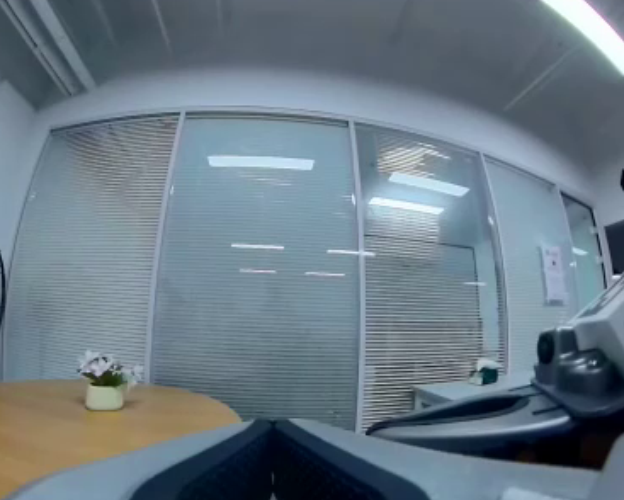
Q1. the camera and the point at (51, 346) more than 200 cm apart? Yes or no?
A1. No

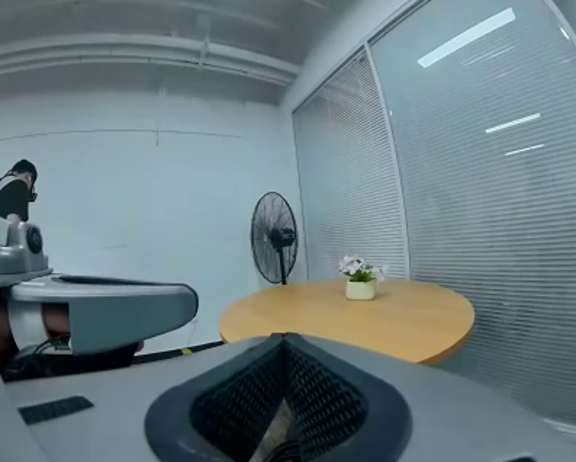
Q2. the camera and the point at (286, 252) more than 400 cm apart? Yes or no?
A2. No

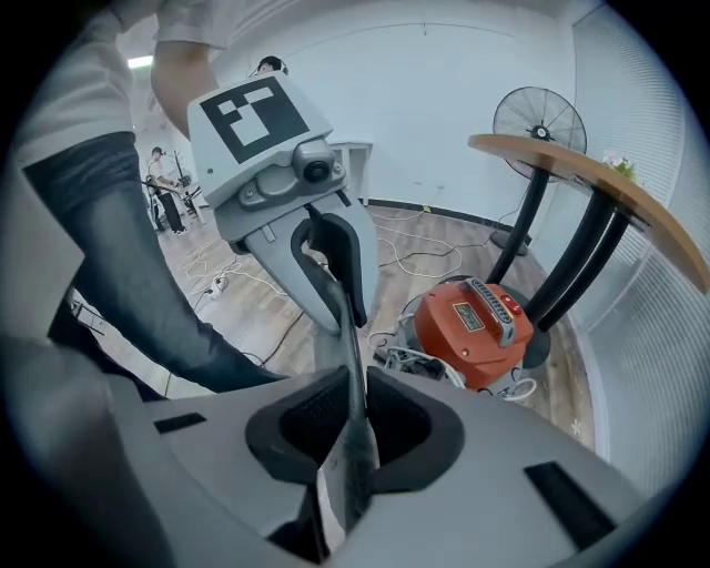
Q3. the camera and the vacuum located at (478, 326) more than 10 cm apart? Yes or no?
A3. Yes

